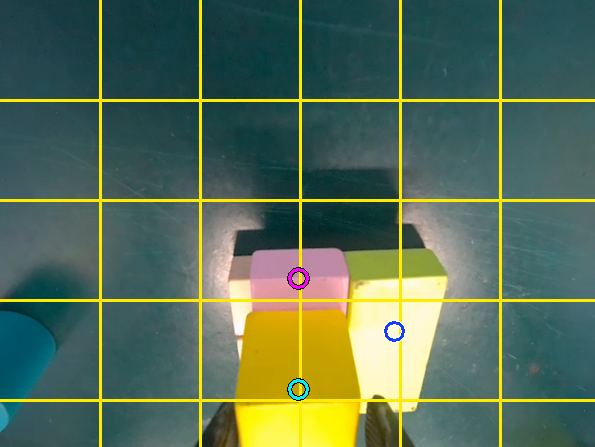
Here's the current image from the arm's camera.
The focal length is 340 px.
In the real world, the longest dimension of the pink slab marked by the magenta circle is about 0.030 m.
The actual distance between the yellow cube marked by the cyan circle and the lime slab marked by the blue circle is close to 0.044 m.
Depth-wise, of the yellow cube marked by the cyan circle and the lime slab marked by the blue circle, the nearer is the yellow cube.
